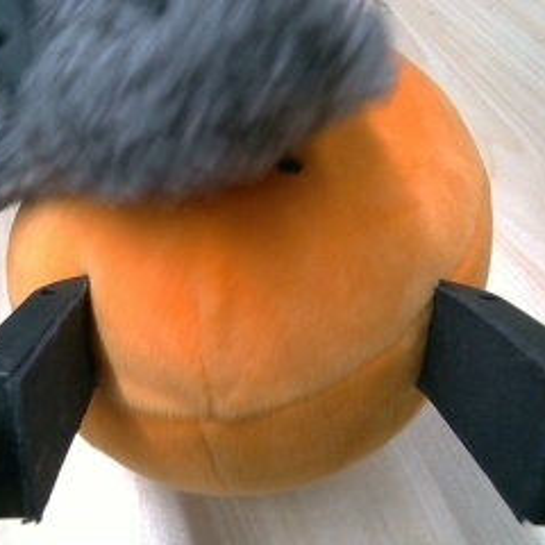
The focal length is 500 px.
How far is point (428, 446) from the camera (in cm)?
15.3
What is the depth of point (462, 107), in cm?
24.2
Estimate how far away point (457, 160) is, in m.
0.10
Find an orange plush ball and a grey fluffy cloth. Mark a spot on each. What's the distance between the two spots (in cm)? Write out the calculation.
Orange plush ball: pixel (262, 282), depth ≈ 8.2 cm
Grey fluffy cloth: pixel (175, 89), depth ≈ 7.5 cm
Offset in the image plane ≈ 3.3 cm
Depth offset = 8.2 − 7.5 = 0.7 cm
Total distance = √(offset in the image plane² + depth offset²) = √(3.3² + 0.7²) = 3.4 cm
